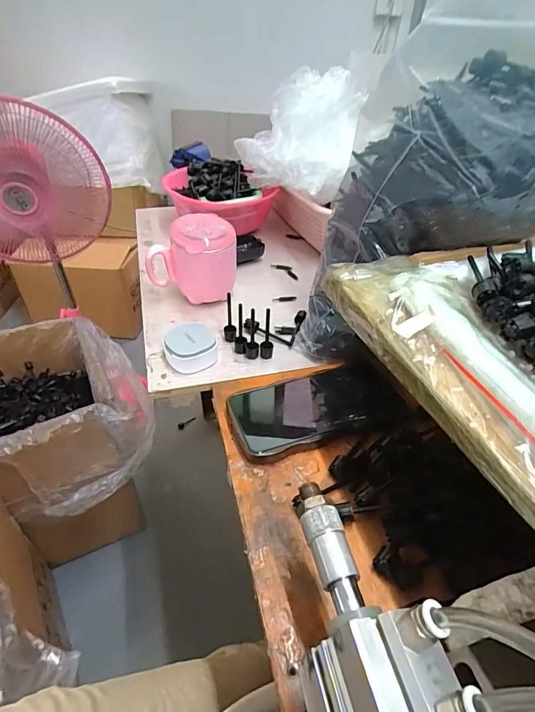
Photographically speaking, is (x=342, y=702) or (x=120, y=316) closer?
(x=342, y=702)

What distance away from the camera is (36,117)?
2.524 feet

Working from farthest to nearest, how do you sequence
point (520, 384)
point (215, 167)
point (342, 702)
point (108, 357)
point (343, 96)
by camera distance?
1. point (108, 357)
2. point (215, 167)
3. point (343, 96)
4. point (520, 384)
5. point (342, 702)

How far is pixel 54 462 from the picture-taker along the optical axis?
73.7 cm

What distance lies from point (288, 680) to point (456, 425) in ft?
0.599

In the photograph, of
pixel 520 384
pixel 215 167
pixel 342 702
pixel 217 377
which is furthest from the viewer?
pixel 215 167

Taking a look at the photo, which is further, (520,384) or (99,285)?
(99,285)

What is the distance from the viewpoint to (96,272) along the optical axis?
1.458 meters

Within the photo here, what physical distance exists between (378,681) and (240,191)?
0.628 metres

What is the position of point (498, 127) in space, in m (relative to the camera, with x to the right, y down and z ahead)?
(0.194, -0.192, 0.349)

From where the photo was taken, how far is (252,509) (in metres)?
0.328

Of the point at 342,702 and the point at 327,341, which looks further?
the point at 327,341

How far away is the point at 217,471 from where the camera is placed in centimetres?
125.8

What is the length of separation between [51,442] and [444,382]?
68.7 cm

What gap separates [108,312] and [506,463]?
1592 mm

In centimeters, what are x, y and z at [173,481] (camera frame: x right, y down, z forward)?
(-28.1, 37.6, 124.2)

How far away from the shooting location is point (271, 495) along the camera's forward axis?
33.8 cm

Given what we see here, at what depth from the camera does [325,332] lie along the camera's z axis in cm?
45.5

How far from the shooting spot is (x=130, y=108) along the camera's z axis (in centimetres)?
145.9

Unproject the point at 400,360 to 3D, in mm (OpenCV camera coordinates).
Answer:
(83, 3, 259)

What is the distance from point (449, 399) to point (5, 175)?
903 millimetres

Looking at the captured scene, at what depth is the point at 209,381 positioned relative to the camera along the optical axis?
1.444 ft

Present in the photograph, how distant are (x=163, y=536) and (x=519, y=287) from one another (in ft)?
3.745
